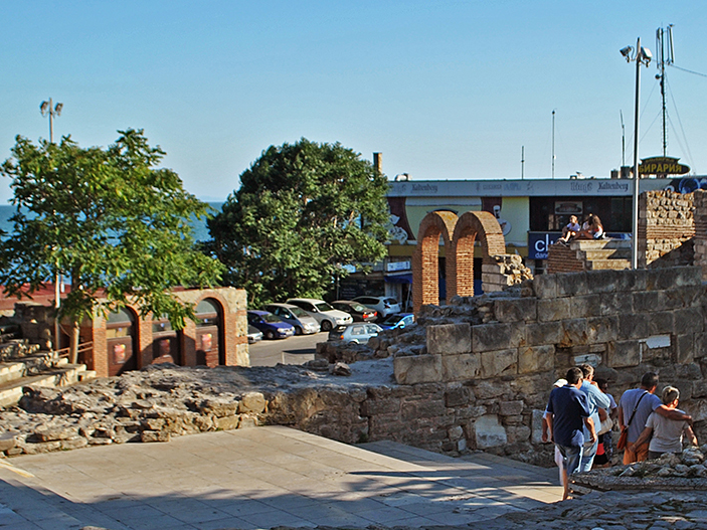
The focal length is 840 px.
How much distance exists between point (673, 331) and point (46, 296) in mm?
15361

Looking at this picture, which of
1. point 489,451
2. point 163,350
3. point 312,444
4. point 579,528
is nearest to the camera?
point 579,528

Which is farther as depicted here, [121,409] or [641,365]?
[641,365]

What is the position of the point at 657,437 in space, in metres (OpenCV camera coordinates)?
(3.04, 1.73, 8.29)

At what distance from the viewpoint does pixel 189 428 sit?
9449 mm

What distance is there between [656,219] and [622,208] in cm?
2392

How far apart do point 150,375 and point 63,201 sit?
21.6ft

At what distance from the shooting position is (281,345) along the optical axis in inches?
1298

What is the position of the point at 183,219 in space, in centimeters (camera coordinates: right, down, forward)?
(-360, -96, 1814)

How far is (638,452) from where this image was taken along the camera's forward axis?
8534mm

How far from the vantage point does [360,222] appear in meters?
42.1

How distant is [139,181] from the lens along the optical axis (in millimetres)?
17050

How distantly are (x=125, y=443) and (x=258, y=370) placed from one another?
9.09 ft

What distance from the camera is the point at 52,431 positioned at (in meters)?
8.85

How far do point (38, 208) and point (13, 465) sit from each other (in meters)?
9.10

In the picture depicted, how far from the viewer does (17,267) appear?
15.8m

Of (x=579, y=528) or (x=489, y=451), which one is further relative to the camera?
(x=489, y=451)

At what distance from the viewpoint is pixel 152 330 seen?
923 inches

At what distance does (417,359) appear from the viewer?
1032 cm

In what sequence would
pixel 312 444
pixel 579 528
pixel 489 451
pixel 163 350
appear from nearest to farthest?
1. pixel 579 528
2. pixel 312 444
3. pixel 489 451
4. pixel 163 350

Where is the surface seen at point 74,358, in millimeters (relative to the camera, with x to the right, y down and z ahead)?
(-5066, 1706, 15631)

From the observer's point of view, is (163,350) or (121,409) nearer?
(121,409)

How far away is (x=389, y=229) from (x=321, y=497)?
119ft
